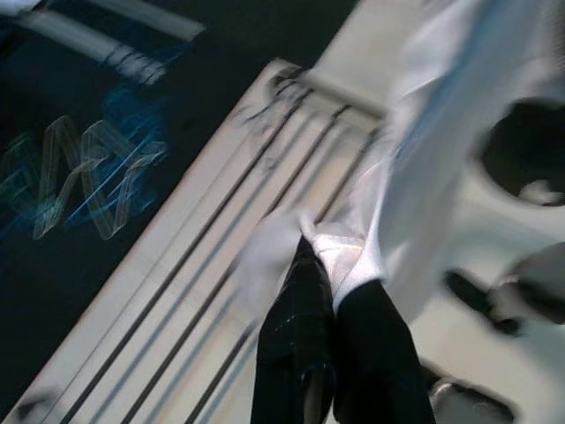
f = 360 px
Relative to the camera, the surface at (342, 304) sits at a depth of 7.1 cm.
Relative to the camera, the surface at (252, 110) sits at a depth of 105.8 cm.
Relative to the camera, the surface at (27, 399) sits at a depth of 85.0 cm.
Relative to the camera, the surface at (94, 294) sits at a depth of 91.5 cm.
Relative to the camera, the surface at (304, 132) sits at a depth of 101.5 cm.
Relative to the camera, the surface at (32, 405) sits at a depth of 84.6 cm.
